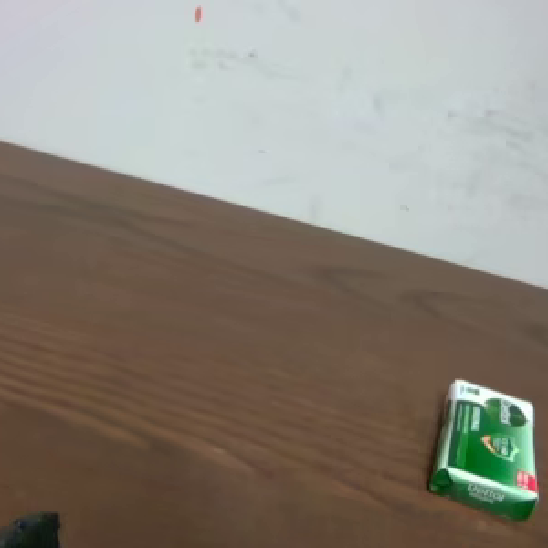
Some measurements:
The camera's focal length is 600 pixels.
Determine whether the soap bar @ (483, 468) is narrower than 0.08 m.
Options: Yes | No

Yes

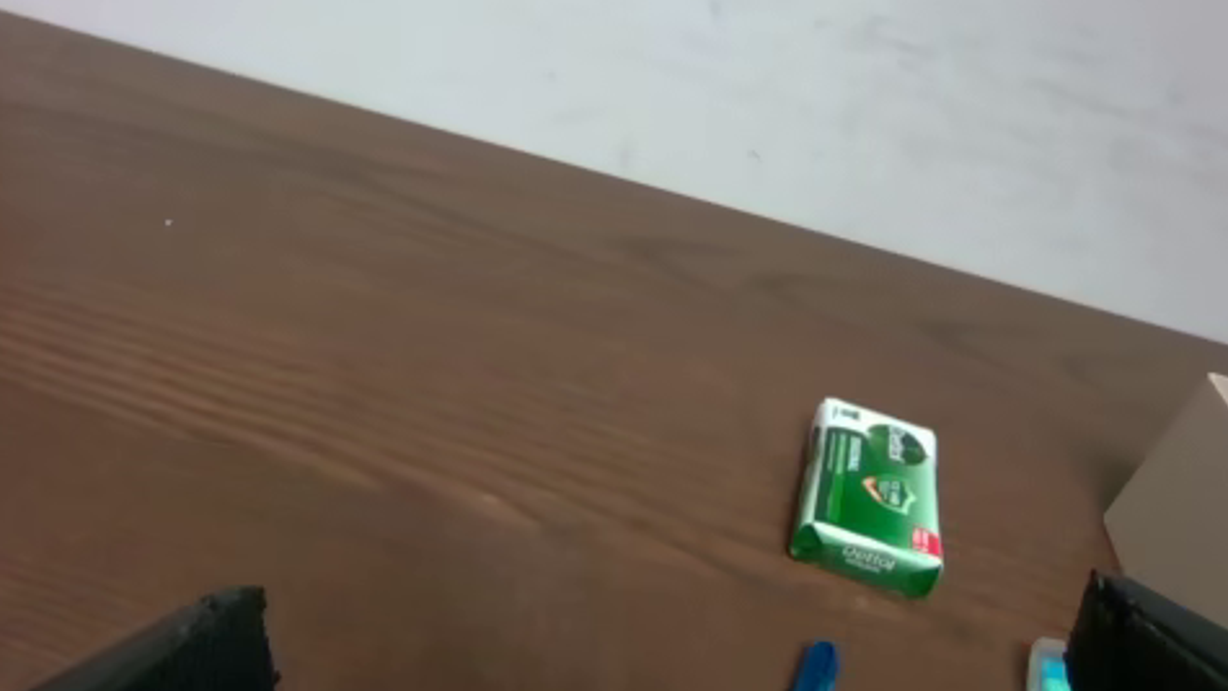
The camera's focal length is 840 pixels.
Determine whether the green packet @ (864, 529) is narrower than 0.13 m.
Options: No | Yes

Yes

